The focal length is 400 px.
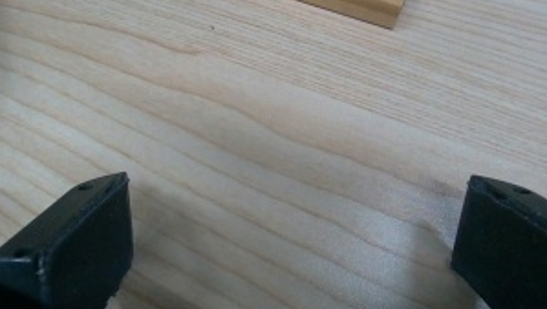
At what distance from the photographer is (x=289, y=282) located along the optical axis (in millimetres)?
98

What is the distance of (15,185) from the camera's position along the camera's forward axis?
0.355 feet

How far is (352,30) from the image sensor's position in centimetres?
14.4

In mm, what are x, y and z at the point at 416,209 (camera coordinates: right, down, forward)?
(39, 15, 110)

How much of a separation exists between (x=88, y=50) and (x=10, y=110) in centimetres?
3.2

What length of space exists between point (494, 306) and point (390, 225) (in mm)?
34

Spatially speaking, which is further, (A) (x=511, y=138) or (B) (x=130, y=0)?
(B) (x=130, y=0)

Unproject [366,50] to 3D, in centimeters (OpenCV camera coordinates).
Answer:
(3.2, -3.5, 14.0)

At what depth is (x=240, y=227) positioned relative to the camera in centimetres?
10.5

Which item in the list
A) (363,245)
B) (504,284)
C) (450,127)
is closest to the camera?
(504,284)

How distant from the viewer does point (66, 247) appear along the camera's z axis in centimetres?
6.1

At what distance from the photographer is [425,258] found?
0.340 ft

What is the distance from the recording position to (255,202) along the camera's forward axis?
0.109m

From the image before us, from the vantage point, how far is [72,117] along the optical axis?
12.0 cm

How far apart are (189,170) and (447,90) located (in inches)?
3.39

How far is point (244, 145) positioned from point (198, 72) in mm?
32

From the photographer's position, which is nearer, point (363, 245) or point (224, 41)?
point (363, 245)

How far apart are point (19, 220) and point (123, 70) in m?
0.057

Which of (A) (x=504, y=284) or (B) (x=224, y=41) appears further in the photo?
(B) (x=224, y=41)

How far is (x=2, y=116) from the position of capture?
4.72 inches

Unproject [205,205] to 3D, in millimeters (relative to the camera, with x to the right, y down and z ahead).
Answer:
(-19, 14, 108)

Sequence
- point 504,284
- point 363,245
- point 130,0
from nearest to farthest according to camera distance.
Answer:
point 504,284, point 363,245, point 130,0

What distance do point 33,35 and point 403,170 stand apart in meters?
0.132
